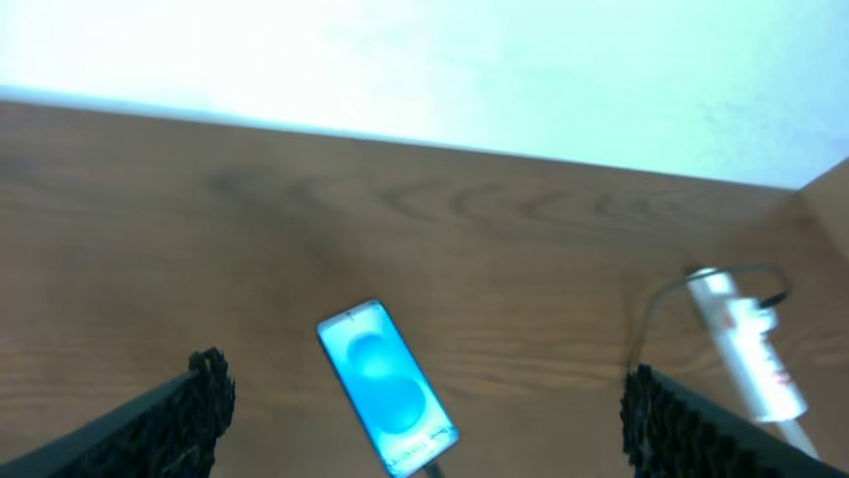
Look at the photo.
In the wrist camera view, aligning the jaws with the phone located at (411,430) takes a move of 1cm to the left and 26cm down.
